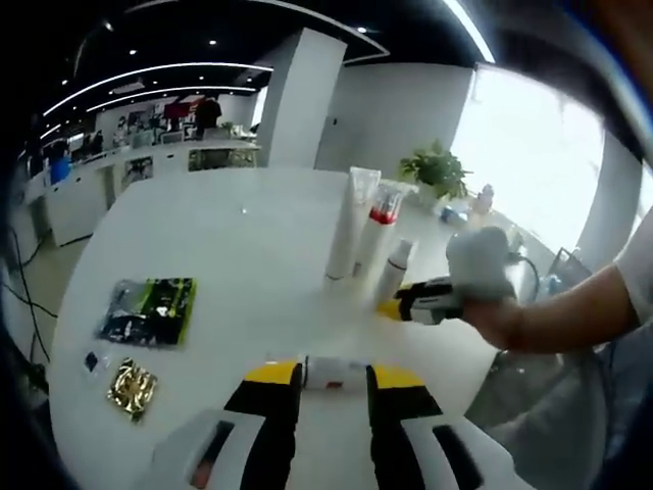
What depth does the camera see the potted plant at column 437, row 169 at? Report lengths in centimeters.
It's 88.5 cm away.
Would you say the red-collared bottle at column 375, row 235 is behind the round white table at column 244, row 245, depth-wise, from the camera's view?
No.
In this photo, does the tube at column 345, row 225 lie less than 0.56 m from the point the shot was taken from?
Yes.
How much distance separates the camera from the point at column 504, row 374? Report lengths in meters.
Maybe 0.241 m.
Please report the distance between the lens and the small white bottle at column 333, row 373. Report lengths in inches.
7.5 in, roughly.
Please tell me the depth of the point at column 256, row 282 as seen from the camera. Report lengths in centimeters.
30.9 cm, roughly.
